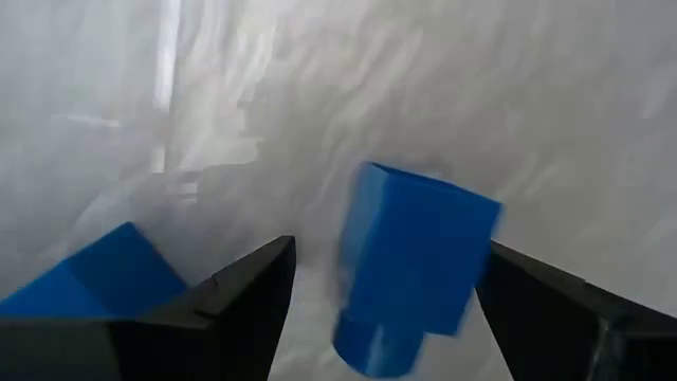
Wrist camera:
Pick the nearer of point [111, 187] and point [433, 346].
point [111, 187]
Compute the norm of the vector from point [613, 274] to point [111, 187]. Roughly is fine.
~0.19 m
What's the camera's distance to point [613, 274]? Roughly is fine.
~0.14 m
What's the distance from my viewpoint to point [559, 164]? Roughly is fine.
~0.13 m
More than 0.3 m between the camera and point [563, 203]?
nope
